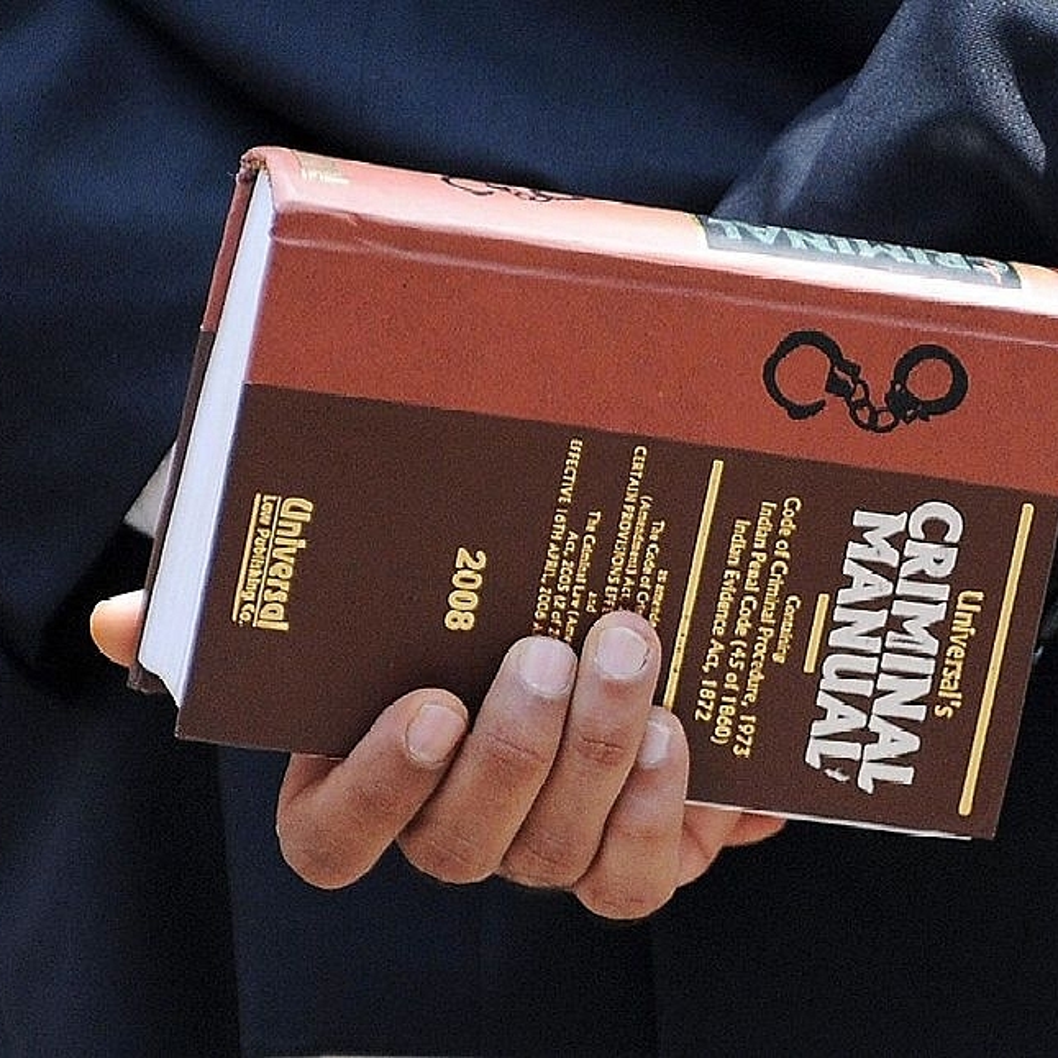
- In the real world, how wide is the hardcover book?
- 0.121 m.
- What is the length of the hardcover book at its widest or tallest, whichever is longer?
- 0.180 m.
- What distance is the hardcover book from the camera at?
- 0.664 m.
